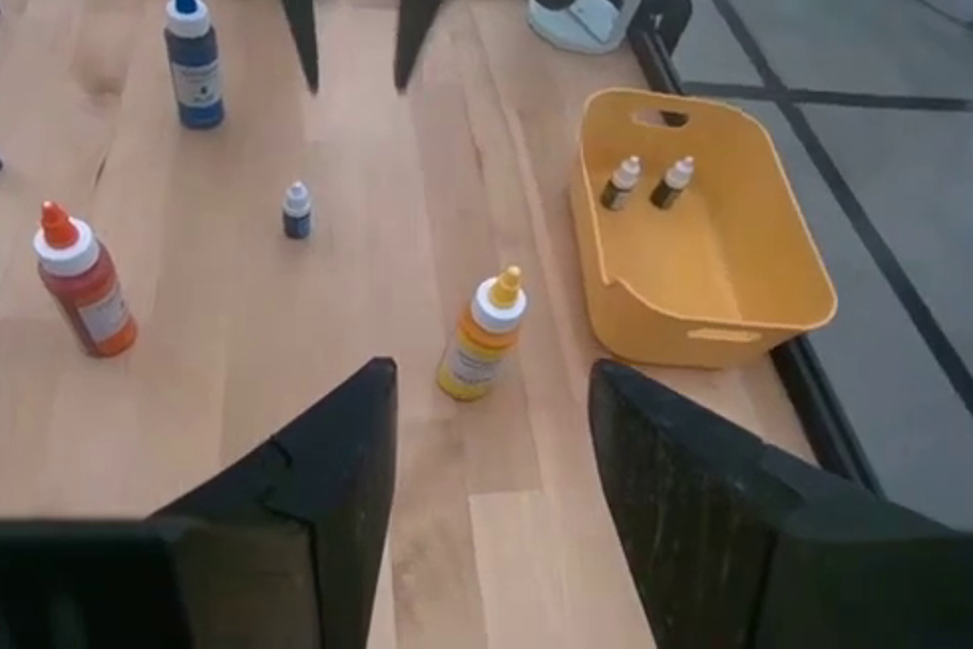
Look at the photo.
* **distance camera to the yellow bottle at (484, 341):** 35.2cm.
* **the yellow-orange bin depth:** 49.1cm.
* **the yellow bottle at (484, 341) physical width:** 3.3cm.
